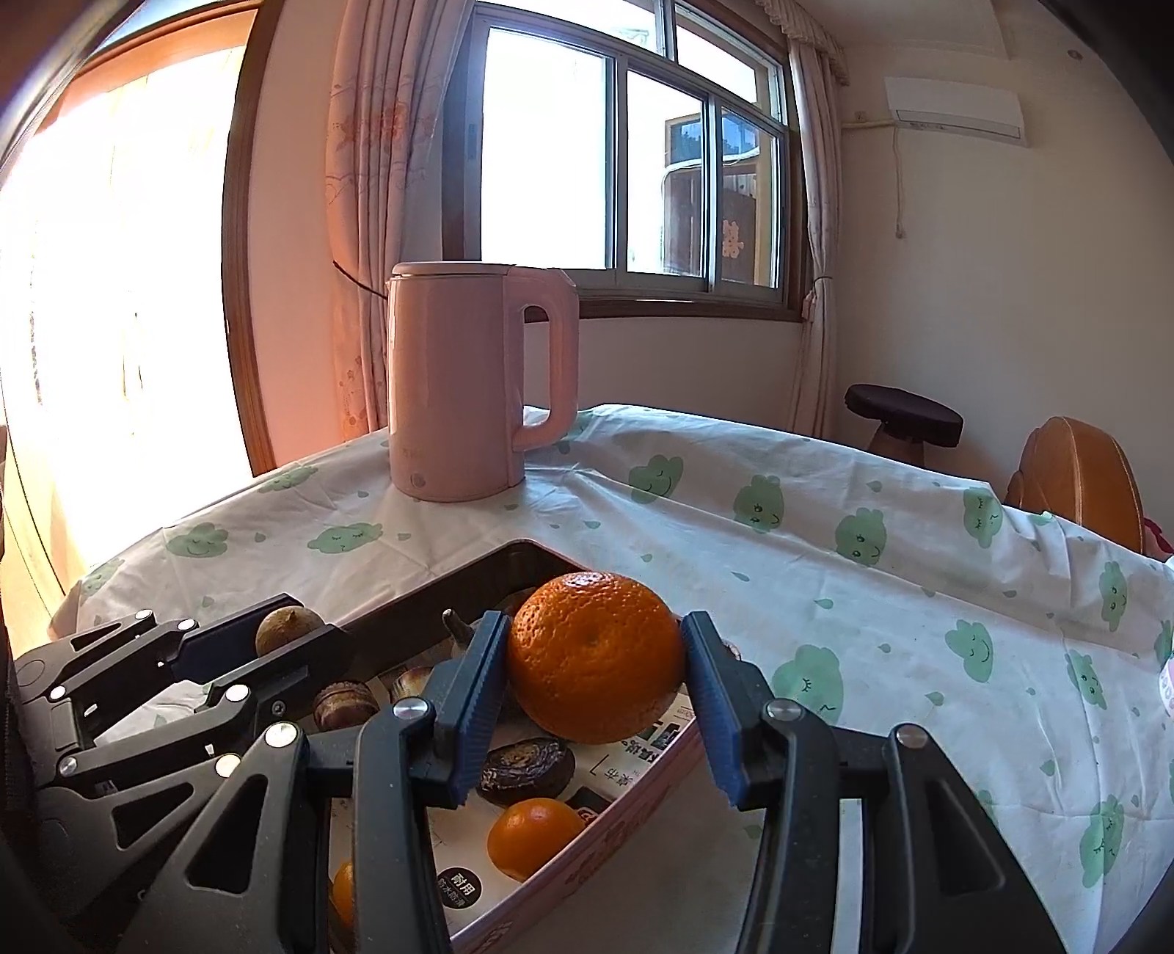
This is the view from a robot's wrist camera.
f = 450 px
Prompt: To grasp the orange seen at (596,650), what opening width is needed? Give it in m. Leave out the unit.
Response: 0.043

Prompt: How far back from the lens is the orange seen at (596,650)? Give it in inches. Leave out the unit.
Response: 3.9

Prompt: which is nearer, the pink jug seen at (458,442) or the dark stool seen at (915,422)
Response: pink jug

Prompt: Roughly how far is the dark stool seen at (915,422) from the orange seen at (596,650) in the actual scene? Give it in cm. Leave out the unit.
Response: 196.8

